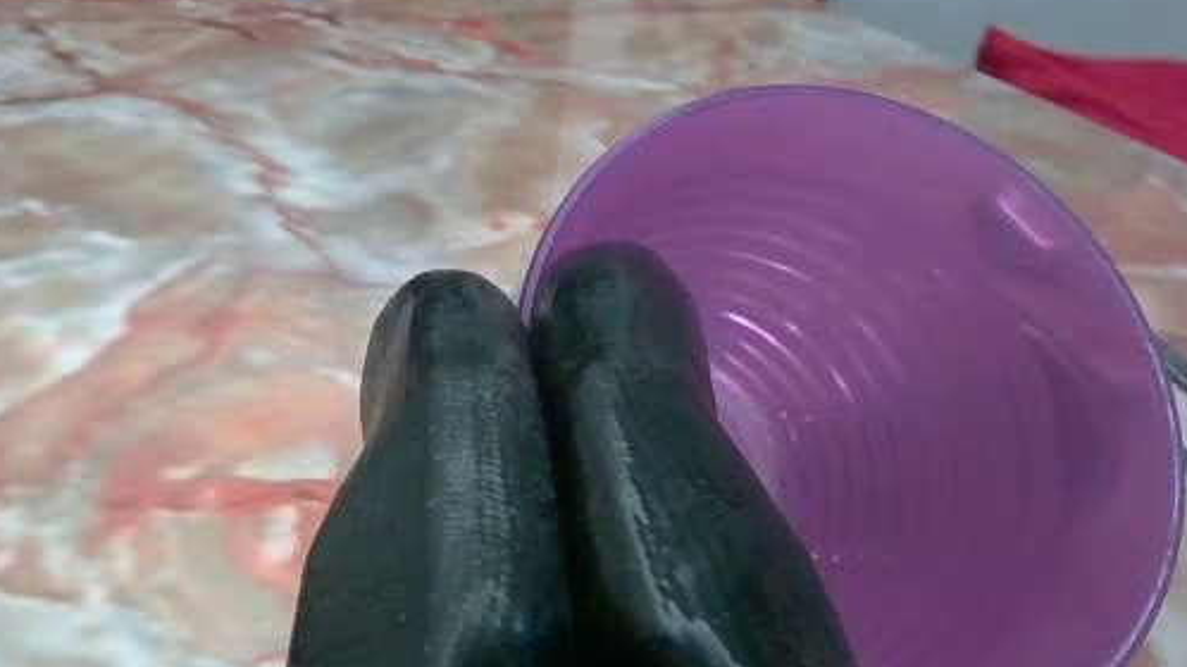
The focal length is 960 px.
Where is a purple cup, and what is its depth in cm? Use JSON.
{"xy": [945, 389], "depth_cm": 13.6}
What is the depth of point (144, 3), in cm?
87.0
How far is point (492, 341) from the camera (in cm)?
8.8
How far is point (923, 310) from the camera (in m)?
0.137
